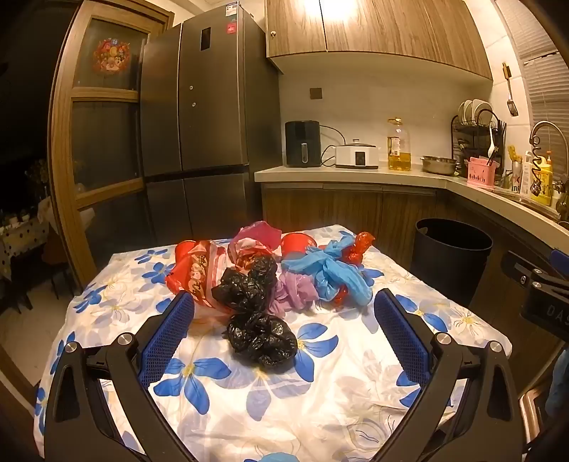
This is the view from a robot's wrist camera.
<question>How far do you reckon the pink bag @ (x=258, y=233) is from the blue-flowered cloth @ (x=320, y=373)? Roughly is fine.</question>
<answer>306 mm</answer>
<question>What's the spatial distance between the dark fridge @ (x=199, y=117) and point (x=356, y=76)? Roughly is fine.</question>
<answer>1115 mm</answer>
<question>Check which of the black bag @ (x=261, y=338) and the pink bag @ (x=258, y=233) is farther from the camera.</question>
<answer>the pink bag</answer>
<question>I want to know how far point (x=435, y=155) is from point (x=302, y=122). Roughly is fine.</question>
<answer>994 mm</answer>
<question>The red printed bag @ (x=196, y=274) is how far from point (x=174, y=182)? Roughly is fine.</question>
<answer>952 mm</answer>
